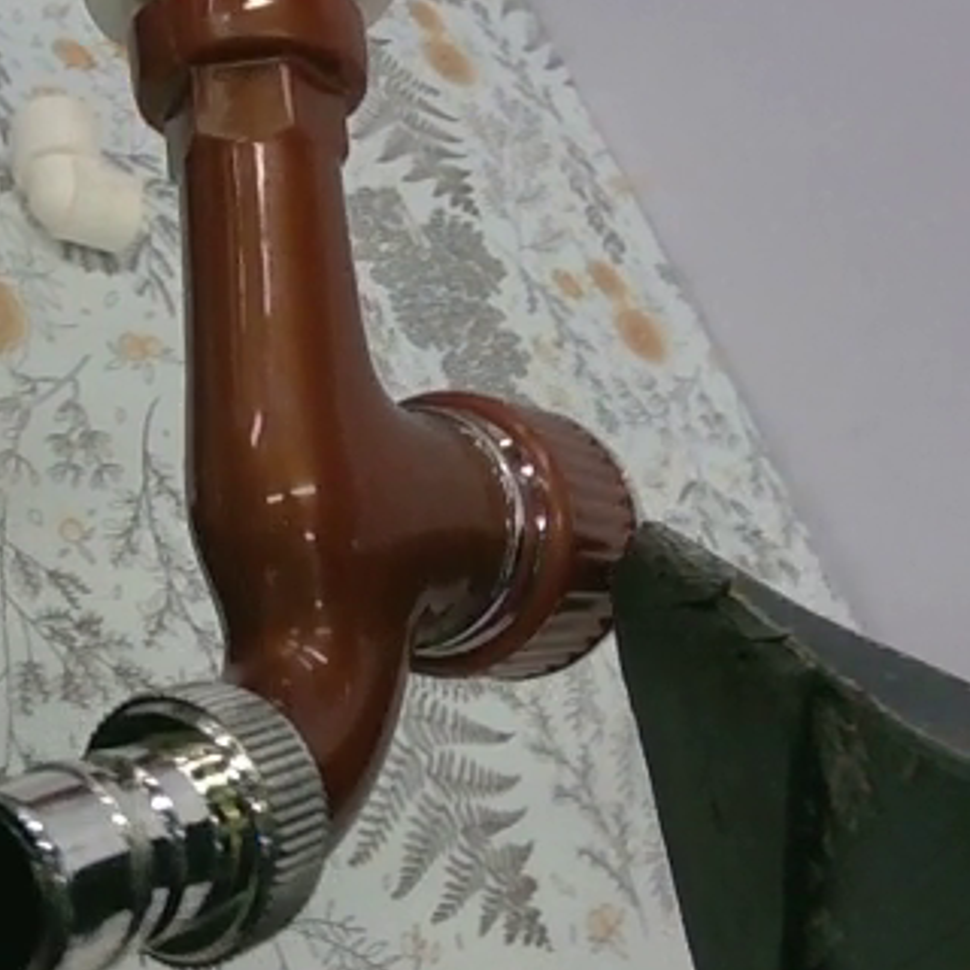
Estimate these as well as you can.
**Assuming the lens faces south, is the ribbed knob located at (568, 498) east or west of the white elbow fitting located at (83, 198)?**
West

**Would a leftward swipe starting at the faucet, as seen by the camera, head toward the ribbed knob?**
No

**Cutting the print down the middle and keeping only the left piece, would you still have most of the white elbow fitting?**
Yes

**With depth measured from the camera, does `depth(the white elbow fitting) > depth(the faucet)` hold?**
Yes

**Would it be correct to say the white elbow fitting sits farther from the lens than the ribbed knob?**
Yes

